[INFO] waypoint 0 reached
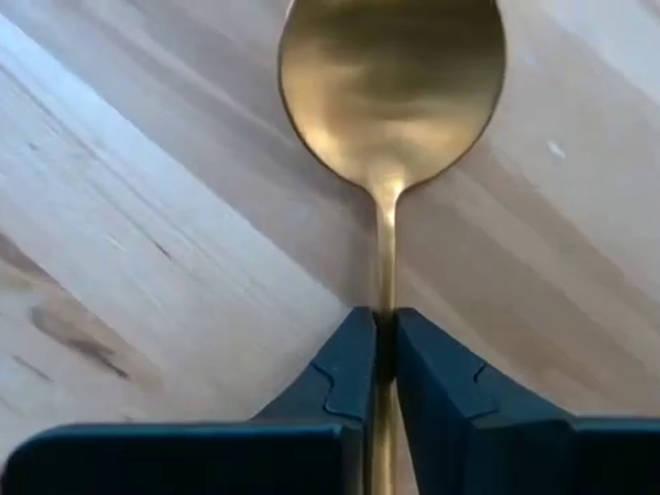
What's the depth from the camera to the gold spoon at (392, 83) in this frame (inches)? About 4.1 in.
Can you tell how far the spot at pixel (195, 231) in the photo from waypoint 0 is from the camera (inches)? That's 4.3 in.
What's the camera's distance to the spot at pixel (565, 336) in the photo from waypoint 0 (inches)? Maybe 4.0 in.
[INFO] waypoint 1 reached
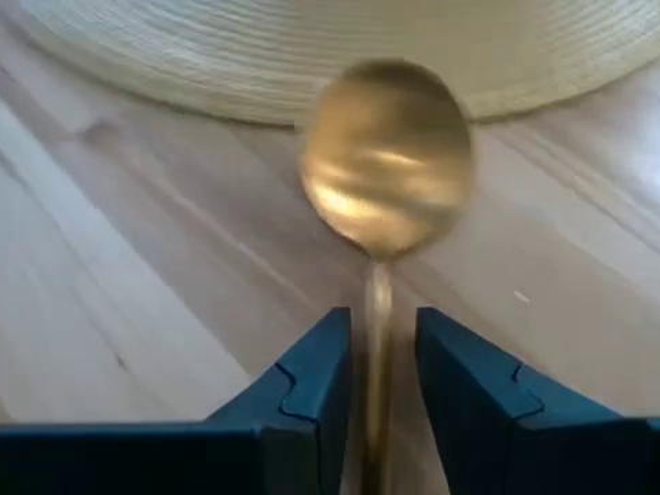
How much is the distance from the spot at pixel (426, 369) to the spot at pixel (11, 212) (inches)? It comes to 4.9 in.
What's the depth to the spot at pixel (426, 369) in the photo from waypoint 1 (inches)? It's 3.7 in away.
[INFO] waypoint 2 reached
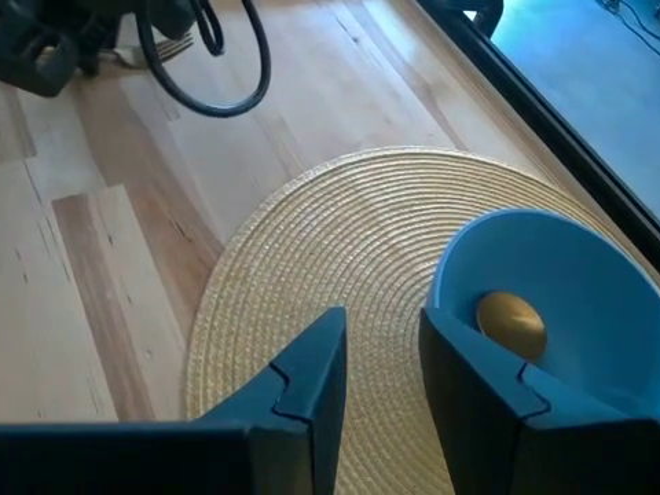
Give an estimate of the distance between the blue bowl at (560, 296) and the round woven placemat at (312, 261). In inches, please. 6.7 in
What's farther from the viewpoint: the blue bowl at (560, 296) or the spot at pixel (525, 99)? the spot at pixel (525, 99)
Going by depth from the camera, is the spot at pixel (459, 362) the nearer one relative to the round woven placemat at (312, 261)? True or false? True.
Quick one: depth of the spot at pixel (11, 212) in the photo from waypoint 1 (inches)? It's roughly 5.2 in from the lens.
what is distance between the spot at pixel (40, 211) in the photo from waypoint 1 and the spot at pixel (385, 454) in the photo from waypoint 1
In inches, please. I'd say 4.6 in.
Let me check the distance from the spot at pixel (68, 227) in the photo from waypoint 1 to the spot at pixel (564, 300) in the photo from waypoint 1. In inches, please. I'd say 5.4 in.
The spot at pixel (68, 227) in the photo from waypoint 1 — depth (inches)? I'd say 5.1 in.
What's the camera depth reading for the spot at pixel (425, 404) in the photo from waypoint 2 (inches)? The spot at pixel (425, 404) in the photo from waypoint 2 sits about 10.5 in away.
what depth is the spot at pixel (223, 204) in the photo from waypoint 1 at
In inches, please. Roughly 5.2 in.
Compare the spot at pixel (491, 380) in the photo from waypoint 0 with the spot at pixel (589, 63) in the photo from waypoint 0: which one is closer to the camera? Should be the spot at pixel (491, 380) in the photo from waypoint 0.
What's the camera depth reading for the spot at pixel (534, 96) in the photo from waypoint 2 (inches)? It's 17.1 in away.
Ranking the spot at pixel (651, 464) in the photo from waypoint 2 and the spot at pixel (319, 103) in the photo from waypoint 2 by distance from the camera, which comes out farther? I'd go with the spot at pixel (319, 103) in the photo from waypoint 2.
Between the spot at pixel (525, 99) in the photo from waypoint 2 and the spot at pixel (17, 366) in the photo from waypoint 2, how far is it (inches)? Roughly 18.1 in.
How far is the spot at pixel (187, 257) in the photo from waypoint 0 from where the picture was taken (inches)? Roughly 4.3 in from the viewpoint.
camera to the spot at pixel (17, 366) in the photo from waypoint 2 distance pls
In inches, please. 9.4 in from the camera.
